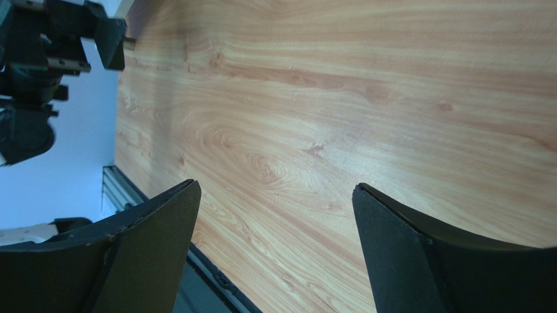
What's the distance from my viewpoint to the surface at (200,55)? A rough figure will do. Write numbers in words.

Forty centimetres

distance camera the surface at (448,68)
A rough figure will do. Write numbers in words.

Eighteen centimetres

What's the distance from my viewpoint to the surface at (482,20)? A rough figure will do. Write numbers in words.

Seventeen centimetres

